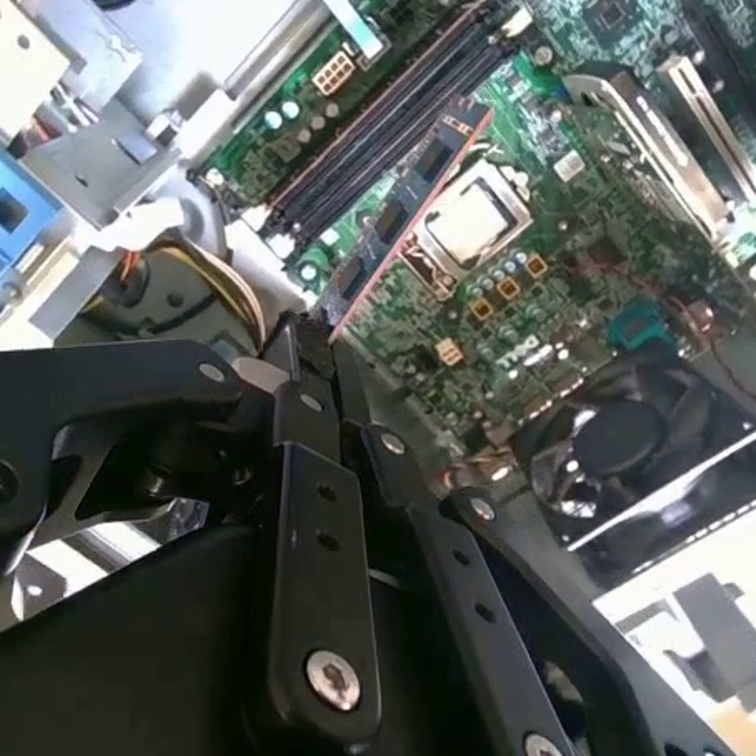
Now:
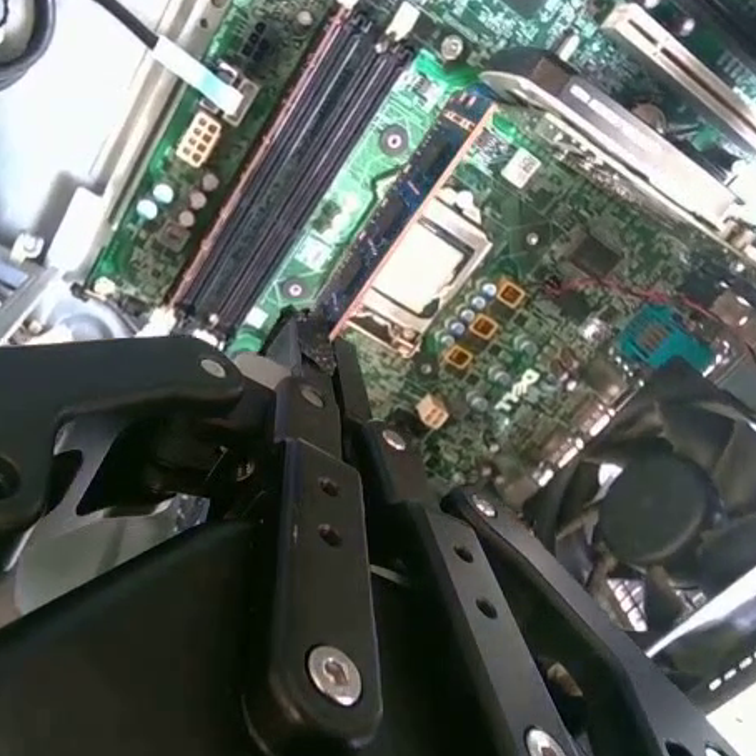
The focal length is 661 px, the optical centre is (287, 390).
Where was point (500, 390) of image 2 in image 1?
[505, 347]
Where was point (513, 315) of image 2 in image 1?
[532, 286]
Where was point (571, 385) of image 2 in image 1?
[563, 354]
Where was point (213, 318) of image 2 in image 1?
[297, 226]
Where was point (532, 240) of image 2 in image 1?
[562, 226]
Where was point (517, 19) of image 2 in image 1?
[597, 46]
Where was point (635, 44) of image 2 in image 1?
[679, 88]
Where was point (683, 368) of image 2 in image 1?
[660, 344]
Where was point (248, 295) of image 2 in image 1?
[329, 216]
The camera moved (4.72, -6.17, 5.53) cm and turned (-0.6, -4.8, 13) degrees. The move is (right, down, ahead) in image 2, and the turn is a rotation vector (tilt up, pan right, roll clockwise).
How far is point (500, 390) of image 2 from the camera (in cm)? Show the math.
Same point in image 1: (505, 347)
Lens distortion: small
Without the rotation = (505, 347) rotated by (0.6, 4.8, -13) degrees = (551, 283)
Parallax in y = 283 - 390 = -107 px
Pixels from centre = 283 - 390 = -107 px
Depth = (focal length · move down - pixels from centre · move ahead) / parallax = (661 · (-6.17) - (-107) · 5.53) / (-107) = (-4078.37 - (-591.71)) / (-107) = -3486.66 / (-107) = 32.6 cm
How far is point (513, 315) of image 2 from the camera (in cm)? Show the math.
Same point in image 1: (532, 286)
Lens distortion: small
Without the rotation = (532, 286) rotated by (0.6, 4.8, -13) degrees = (565, 215)
Parallax in y = 215 - 315 = -100 px
Pixels from centre = 215 - 390 = -175 px
Depth = (focal length · move down - pixels from centre · move ahead) / parallax = (661 · (-6.17) - (-175) · 5.53) / (-100) = (-4078.37 - (-967.75)) / (-100) = -3110.62 / (-100) = 31.1 cm
